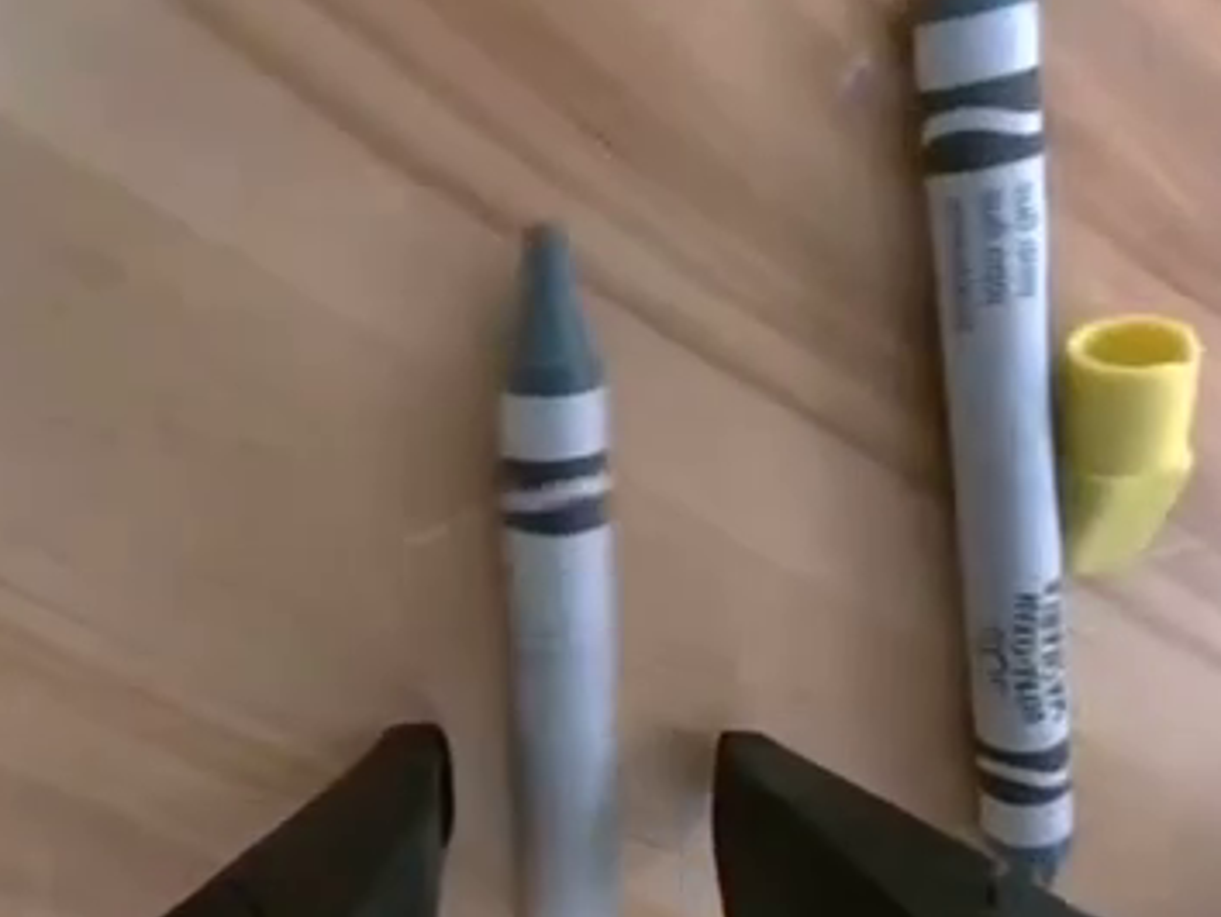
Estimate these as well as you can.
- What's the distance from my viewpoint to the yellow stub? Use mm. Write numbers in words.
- eighty-seven millimetres
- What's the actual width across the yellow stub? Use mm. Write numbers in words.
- ten millimetres
